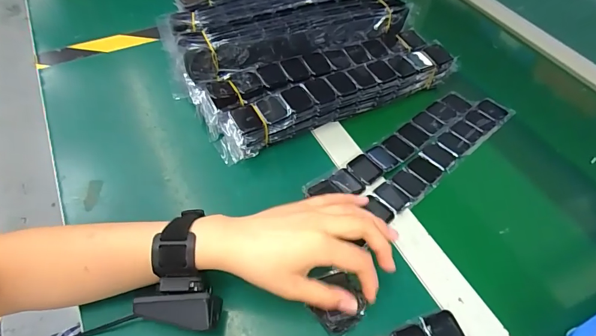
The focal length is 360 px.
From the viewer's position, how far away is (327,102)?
443 mm

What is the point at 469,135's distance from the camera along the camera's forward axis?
486 mm

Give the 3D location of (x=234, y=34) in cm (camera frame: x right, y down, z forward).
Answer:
(-7.9, -16.7, 45.3)

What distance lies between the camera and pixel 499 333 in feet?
1.093

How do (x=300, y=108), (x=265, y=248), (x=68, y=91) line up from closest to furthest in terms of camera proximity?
1. (x=265, y=248)
2. (x=300, y=108)
3. (x=68, y=91)

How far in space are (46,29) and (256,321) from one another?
1.166 metres

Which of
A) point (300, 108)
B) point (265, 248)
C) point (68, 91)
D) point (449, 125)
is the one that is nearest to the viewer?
point (265, 248)

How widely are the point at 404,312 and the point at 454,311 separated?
49mm

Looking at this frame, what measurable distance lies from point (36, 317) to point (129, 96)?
0.731m

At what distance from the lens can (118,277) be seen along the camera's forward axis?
318mm

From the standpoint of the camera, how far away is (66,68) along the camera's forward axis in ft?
3.877

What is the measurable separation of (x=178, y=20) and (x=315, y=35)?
0.177 metres

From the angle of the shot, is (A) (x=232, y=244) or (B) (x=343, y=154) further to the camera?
(B) (x=343, y=154)

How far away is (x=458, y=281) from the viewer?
365mm

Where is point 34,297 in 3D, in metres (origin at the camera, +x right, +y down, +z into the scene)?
(-0.229, 0.113, 0.314)

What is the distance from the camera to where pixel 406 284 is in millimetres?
352

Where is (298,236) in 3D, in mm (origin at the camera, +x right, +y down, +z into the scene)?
(1, 55, 288)

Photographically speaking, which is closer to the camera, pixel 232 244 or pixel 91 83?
pixel 232 244

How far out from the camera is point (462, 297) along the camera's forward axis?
352mm

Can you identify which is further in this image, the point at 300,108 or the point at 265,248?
the point at 300,108

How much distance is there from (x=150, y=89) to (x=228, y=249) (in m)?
1.108

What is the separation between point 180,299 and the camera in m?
0.299

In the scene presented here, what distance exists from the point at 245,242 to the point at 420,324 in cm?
17.9
